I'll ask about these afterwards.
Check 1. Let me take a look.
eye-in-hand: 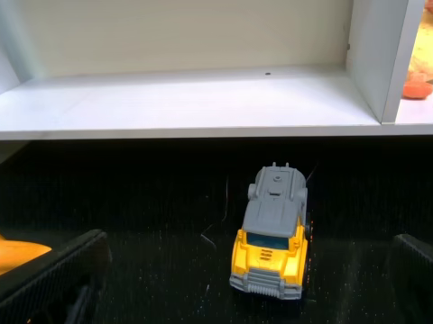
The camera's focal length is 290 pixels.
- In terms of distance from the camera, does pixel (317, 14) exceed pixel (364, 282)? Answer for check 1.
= Yes
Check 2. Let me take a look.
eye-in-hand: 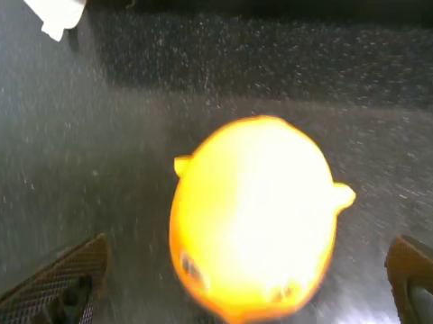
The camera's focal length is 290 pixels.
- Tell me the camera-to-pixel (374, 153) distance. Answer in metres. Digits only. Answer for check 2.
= 0.218
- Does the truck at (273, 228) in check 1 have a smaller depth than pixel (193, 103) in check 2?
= Yes
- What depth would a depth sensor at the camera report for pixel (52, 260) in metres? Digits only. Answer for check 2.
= 0.081
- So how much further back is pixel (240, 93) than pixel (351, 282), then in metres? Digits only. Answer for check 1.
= 0.124
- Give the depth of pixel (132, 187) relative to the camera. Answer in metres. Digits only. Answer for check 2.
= 0.234
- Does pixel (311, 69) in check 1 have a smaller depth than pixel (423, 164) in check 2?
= No
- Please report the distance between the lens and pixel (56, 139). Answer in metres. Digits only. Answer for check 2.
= 0.260
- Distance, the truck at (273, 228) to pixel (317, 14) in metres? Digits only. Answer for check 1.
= 0.330
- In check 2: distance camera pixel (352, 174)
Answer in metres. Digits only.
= 0.215
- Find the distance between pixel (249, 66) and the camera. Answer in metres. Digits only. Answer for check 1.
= 0.453
